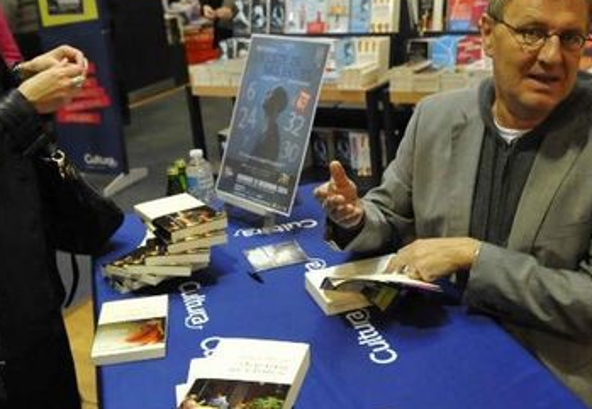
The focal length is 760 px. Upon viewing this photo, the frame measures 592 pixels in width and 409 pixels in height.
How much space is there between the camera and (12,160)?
1658 mm

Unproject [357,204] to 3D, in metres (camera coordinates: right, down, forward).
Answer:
(0.15, 0.00, 1.82)

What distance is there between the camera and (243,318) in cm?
165

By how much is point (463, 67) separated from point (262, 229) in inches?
84.4

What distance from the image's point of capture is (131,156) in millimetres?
6038

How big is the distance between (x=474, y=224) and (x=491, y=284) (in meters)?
0.24

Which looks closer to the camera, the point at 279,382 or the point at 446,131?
the point at 279,382

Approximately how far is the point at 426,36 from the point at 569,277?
9.29 feet

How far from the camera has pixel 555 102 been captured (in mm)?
1630

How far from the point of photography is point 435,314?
162 cm

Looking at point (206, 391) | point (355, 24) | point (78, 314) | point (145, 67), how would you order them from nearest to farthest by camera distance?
point (206, 391), point (78, 314), point (355, 24), point (145, 67)

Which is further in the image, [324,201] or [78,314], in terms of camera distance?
[78,314]

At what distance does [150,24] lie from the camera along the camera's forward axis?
7963mm

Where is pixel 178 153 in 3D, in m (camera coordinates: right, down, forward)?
(-0.93, -0.40, 6.01)

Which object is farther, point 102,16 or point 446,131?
point 102,16

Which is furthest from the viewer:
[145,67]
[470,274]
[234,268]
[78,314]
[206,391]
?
[145,67]

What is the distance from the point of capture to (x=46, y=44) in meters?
4.97

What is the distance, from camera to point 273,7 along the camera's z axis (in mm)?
4589

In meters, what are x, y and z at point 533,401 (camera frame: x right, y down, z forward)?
(0.40, 0.33, 1.30)

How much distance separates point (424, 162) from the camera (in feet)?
6.04

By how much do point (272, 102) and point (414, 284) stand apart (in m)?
0.83

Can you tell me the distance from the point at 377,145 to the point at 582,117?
8.37 feet

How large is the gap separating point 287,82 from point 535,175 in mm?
768
